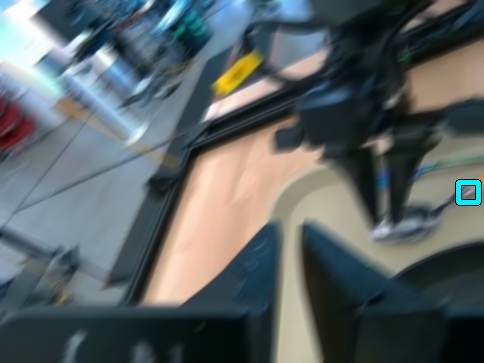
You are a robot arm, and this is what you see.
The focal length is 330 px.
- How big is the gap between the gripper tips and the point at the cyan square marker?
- My estimate: 10.2 inches.
